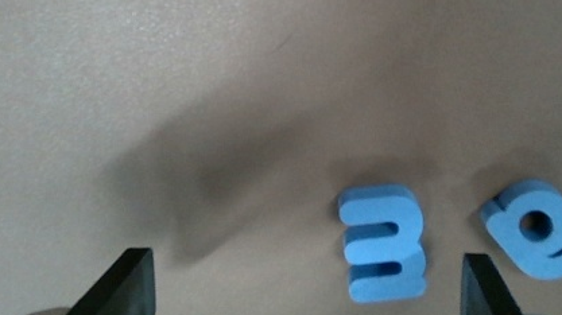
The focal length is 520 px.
How far to the left or right of where the gripper is pointing is the blue letter at pixel (383, 217) (m)?
0.023 meters right.
